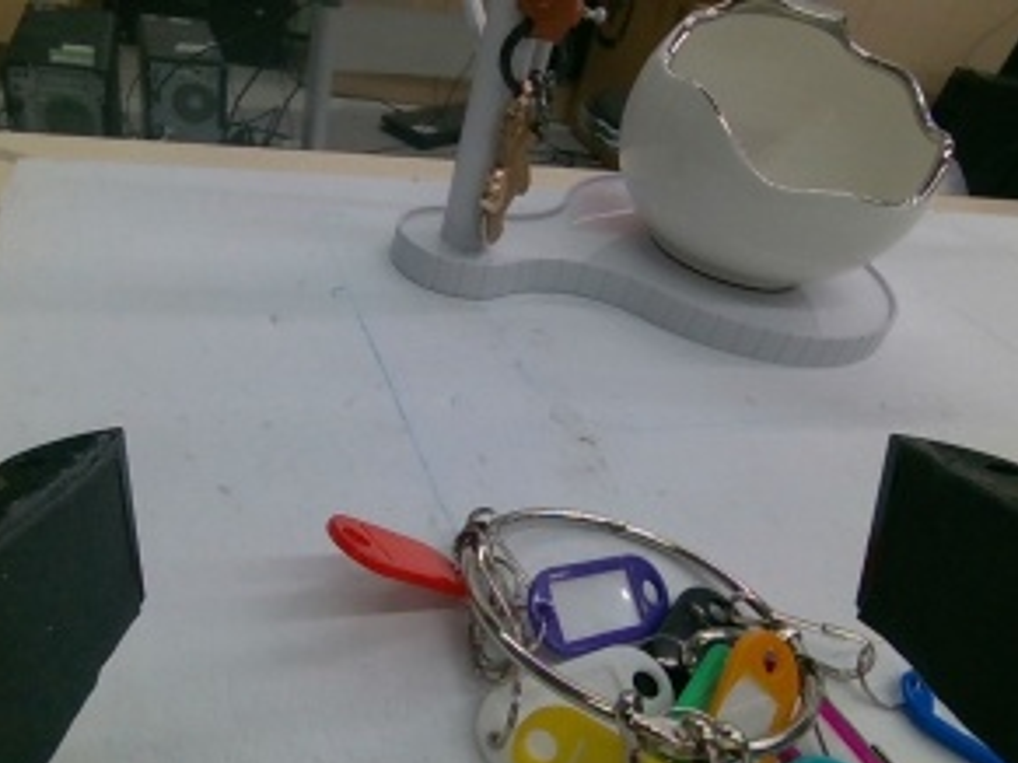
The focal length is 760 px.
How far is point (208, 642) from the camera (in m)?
0.178
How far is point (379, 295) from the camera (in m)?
0.311
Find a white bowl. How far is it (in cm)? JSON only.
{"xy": [785, 152], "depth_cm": 38.3}
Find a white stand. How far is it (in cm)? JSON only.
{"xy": [578, 250], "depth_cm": 34.3}
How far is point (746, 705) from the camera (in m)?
0.166
